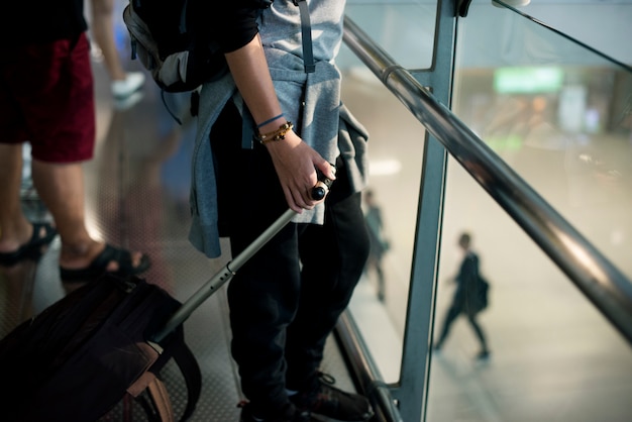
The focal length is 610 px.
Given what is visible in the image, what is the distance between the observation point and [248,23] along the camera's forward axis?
1046 millimetres

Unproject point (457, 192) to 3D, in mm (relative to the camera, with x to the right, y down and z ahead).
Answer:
(772, -102, 3309)

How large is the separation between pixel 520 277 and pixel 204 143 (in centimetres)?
428

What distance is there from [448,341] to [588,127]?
3.19 ft

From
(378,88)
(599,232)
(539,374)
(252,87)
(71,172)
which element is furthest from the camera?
(539,374)

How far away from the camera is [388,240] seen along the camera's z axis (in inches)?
115

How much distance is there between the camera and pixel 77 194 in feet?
7.20

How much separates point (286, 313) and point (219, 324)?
2.41 feet

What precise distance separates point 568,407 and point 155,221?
1.88m

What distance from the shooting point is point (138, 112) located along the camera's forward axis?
390 cm

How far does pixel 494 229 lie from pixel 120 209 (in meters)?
4.47

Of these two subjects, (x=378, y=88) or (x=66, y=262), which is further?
(x=378, y=88)

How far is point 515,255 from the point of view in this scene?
6746mm

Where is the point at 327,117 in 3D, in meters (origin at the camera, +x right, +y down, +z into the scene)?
(0.02, -0.19, 1.21)

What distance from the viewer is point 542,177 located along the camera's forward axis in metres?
2.01

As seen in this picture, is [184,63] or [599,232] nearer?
[184,63]

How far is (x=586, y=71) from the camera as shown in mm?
1356

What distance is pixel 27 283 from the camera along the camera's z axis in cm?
221

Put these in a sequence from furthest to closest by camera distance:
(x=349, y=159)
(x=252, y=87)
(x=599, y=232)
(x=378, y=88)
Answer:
(x=378, y=88) > (x=599, y=232) > (x=349, y=159) > (x=252, y=87)

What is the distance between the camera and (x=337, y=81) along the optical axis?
1200 mm

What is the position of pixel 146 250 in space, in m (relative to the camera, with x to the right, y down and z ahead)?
(-0.68, 0.16, 2.46)

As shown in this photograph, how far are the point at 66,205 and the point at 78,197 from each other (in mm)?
51

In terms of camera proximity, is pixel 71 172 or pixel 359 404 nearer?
pixel 359 404
